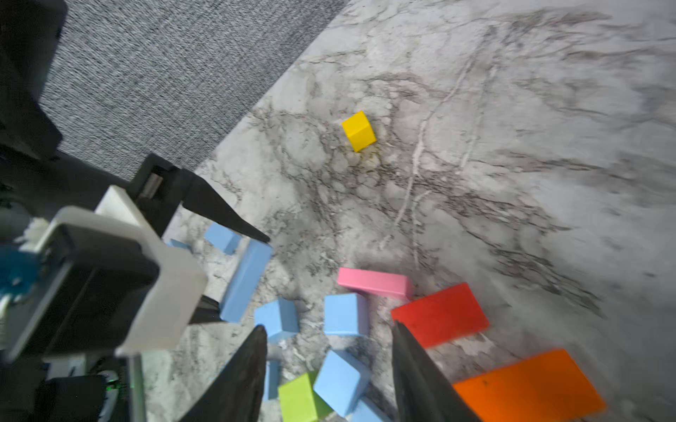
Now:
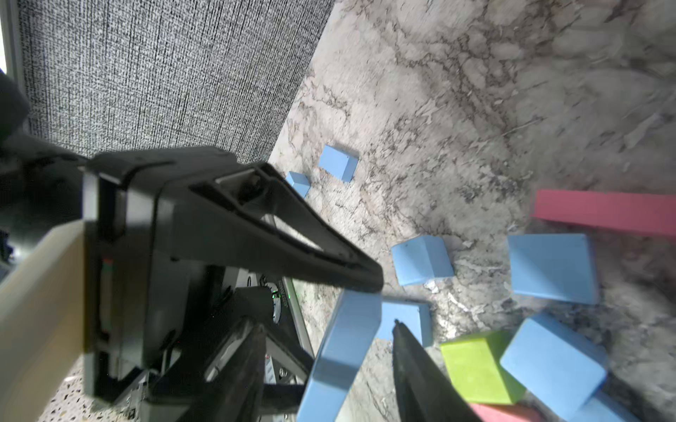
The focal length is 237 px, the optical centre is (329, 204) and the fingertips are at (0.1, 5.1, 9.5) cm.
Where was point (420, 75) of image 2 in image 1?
[294, 185]
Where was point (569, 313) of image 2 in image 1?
[356, 348]
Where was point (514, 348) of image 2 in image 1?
[322, 374]
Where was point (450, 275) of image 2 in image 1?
[295, 332]
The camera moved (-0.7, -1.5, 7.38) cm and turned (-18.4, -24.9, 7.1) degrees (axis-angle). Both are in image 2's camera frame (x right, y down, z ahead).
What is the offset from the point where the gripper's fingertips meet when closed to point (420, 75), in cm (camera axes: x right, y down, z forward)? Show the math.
Match in image 1: (294, 185)
Lens distortion: small
Without the rotation = (294, 185) rotated by (18.4, 24.9, -7.1) degrees = (394, 99)
Parallax in x = 394 − 420 = -26 px
Pixels from centre = 394 − 329 = 65 px
Depth = (focal length × move right − pixels from centre × move ahead) ÷ parallax = (237 × (-0.7) − 65 × 7.38) ÷ (-26) = (-165.9 − 479.7) ÷ (-26) = -645.6 ÷ (-26) = 24.8 cm
Right of the camera ≈ 9.6 cm
Down from the camera ≈ -12.7 cm
From the fingertips = (right, down, depth) − fingertips = (9.6, -12.7, 24.8) − (0.1, 5.1, 9.5) = (9.5, -17.8, 15.3) cm
Is that point where the fingertips would close? no
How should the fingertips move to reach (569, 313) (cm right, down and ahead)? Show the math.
Match in image 1: (356, 348)
Lens distortion: small
Without the rotation = (356, 348) rotated by (18.4, 24.9, -7.1) degrees = (477, 261)
Parallax in x = 477 − 569 = -92 px
Pixels from centre = 477 − 329 = 148 px
Depth = (focal length × move right − pixels from centre × move ahead) ÷ parallax = (237 × (-0.7) − 148 × 7.38) ÷ (-92) = (-165.9 − 1092.24) ÷ (-92) = -1258.14 ÷ (-92) = 13.7 cm
Right of the camera ≈ 14.0 cm
Down from the camera ≈ 5.9 cm
From the fingertips = (right, down, depth) − fingertips = (14.0, 5.9, 13.7) − (0.1, 5.1, 9.5) = (13.9, 0.8, 4.2) cm
Is that point where the fingertips would close? no
